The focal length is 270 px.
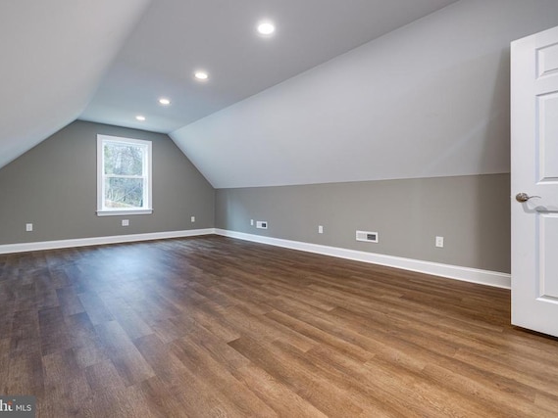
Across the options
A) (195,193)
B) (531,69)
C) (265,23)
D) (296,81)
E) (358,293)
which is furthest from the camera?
(195,193)

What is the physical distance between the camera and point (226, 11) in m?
2.04

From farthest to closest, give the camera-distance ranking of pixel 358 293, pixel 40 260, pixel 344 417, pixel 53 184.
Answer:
pixel 53 184, pixel 40 260, pixel 358 293, pixel 344 417

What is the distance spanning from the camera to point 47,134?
13.6 feet

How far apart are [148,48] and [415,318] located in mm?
3273

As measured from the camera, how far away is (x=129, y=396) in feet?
4.13

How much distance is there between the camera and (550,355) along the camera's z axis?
1574mm

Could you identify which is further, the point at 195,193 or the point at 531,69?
the point at 195,193

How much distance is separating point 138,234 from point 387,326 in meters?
5.38

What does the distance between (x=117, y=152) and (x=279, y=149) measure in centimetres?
348

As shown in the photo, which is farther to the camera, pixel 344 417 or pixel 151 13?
pixel 151 13

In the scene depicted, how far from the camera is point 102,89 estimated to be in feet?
11.5

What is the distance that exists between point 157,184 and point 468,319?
5.87 meters

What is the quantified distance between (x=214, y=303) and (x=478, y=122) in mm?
2943

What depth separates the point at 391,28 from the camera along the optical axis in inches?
88.2

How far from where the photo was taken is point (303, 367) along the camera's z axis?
1479 mm

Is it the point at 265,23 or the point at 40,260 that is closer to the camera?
the point at 265,23

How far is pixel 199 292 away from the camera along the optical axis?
2.70 m

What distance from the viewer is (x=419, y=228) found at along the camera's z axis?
3.40 metres

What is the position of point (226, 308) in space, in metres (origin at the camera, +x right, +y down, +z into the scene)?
(-0.44, 0.83, 2.28)

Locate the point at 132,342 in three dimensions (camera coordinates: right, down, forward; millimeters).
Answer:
(-928, 849, 1751)

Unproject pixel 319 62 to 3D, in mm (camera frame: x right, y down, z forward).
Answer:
(414, -1505, 2797)

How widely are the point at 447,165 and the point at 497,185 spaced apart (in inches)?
19.9
